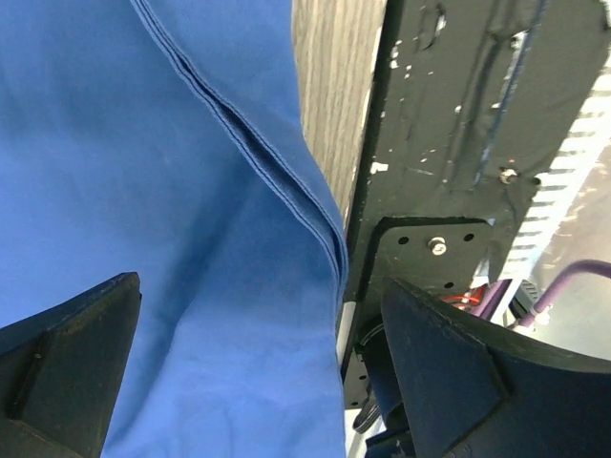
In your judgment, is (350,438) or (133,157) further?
(350,438)

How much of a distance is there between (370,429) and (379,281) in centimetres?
17.2

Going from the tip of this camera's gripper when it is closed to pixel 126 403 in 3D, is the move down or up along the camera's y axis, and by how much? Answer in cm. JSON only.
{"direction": "down", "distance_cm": 11.5}

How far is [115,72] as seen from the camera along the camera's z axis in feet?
0.53

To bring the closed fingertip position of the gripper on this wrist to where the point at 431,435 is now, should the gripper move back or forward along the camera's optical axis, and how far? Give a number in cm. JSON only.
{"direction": "back", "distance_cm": 4.1}

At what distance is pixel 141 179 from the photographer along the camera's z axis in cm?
19.5

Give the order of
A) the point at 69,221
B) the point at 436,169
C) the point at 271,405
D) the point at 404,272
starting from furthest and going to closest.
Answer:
the point at 271,405
the point at 404,272
the point at 436,169
the point at 69,221

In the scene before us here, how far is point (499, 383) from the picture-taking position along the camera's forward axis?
0.254 feet

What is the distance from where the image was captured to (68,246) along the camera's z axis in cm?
21.1

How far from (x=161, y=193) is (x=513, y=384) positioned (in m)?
0.17

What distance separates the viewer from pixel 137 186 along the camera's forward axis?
0.20 metres

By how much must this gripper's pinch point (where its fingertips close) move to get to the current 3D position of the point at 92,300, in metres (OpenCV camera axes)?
(-0.041, 0.001, -0.041)

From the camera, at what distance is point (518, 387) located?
72 millimetres

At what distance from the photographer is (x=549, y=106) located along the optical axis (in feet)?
0.70

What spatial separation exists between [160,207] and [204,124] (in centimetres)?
5.2

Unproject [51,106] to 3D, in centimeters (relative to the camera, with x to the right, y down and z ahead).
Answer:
(-10.9, -5.3, 16.6)

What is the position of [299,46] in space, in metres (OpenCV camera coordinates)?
(-0.003, -0.079, 0.178)

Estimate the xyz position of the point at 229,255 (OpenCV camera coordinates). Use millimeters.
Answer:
(-41, 14, 220)

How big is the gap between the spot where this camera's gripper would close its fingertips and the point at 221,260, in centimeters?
7.9

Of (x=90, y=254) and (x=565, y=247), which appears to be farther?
(x=565, y=247)

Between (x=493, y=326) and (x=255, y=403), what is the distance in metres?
0.28

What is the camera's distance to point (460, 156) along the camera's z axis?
0.735 feet

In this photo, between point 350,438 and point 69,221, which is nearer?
point 69,221

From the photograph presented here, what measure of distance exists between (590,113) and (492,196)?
0.195 feet

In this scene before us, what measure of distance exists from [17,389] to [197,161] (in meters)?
0.14

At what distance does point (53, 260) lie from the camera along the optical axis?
0.704 ft

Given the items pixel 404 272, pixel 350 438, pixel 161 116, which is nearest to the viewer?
pixel 161 116
